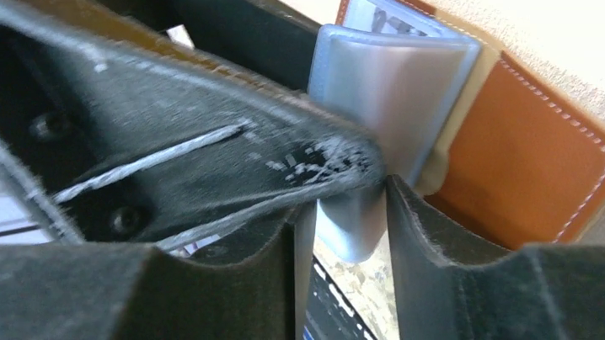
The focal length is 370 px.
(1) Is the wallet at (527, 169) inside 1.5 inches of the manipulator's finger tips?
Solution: no
